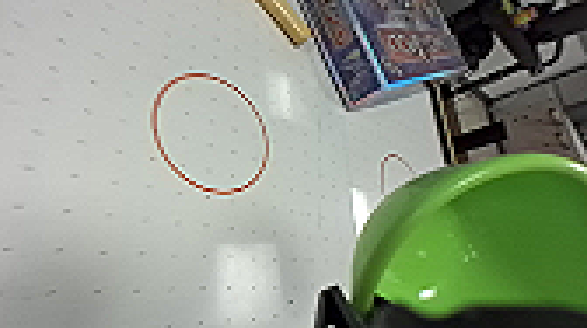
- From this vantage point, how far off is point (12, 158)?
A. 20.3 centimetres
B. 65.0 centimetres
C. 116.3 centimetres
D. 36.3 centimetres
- A
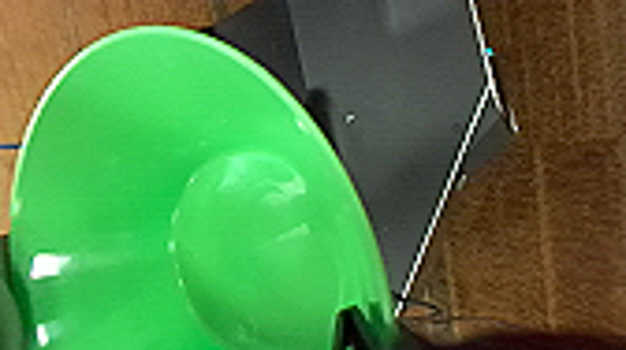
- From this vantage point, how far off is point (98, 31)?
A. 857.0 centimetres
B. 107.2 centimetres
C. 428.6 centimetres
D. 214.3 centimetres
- B
